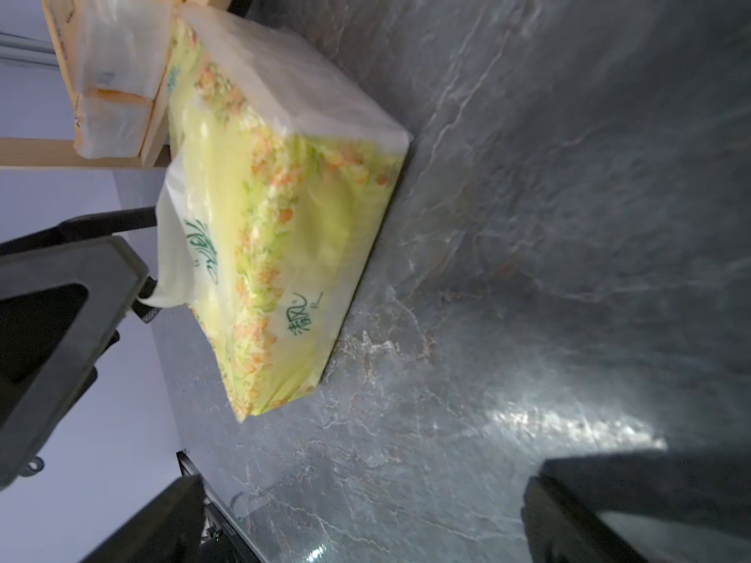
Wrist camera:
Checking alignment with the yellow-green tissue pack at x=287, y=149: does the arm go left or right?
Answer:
Left
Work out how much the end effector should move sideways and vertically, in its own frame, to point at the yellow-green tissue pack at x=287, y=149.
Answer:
Left: 2.3 cm, up: 8.1 cm
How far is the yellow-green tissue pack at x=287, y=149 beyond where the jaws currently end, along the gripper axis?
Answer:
Approx. 3.0 cm
